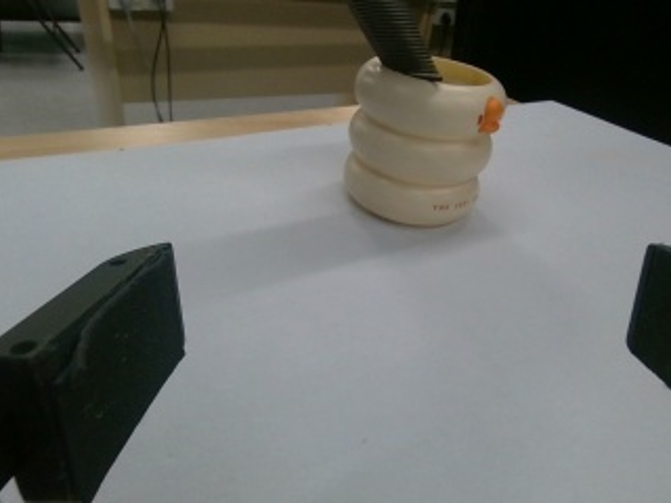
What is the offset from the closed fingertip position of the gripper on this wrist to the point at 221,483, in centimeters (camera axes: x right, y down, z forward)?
(-5.7, 7.7, 5.3)

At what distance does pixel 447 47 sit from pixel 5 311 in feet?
6.37

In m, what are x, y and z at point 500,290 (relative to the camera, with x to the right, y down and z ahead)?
(0.101, 0.024, 0.275)

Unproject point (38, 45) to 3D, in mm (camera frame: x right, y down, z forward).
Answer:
(-1993, -1391, 3110)

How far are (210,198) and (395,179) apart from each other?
132mm

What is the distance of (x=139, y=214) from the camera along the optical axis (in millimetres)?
302

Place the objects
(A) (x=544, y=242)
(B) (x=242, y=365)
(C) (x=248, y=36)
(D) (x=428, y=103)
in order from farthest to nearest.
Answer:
1. (C) (x=248, y=36)
2. (A) (x=544, y=242)
3. (D) (x=428, y=103)
4. (B) (x=242, y=365)

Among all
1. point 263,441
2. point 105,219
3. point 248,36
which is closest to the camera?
point 263,441

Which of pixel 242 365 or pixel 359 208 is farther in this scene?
pixel 359 208

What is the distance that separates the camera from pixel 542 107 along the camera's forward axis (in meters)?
0.61

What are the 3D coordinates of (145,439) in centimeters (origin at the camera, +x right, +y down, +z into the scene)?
(-7.3, 7.2, 17.7)

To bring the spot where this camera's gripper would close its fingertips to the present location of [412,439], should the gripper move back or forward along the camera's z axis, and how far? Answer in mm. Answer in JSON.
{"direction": "forward", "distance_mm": 74}

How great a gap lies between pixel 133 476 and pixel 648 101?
1.38 meters

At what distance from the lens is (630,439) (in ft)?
0.64

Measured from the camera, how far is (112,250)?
269 millimetres

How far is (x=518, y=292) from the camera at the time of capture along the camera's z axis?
0.899 feet

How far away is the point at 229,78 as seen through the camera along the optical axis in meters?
1.54

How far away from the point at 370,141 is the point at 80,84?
9.113ft

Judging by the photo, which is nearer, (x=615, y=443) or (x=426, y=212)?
(x=615, y=443)

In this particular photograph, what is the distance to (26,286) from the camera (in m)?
0.24

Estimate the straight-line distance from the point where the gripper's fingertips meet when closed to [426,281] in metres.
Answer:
0.17

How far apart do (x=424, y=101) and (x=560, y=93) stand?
126.9 centimetres

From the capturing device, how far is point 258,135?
430 millimetres

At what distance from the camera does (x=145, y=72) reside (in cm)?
141.8

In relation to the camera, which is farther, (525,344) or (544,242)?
(544,242)

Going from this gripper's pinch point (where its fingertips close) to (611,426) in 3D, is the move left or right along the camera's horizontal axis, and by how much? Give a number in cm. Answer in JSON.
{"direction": "right", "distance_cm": 11.0}

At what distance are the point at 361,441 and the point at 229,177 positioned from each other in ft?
0.78
